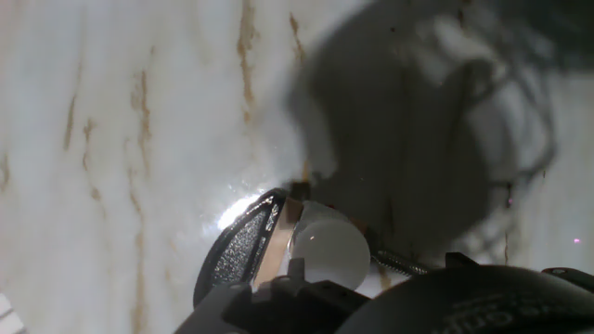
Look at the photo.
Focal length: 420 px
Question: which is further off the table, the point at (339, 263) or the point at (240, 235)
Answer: the point at (339, 263)

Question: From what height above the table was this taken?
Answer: 36.0 cm

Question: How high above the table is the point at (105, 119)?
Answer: 0.0 cm

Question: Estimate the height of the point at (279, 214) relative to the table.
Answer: 1.8 cm

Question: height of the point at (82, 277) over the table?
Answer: 0.0 cm

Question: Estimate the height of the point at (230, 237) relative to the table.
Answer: 1.5 cm

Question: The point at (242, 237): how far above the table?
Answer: 1.6 cm

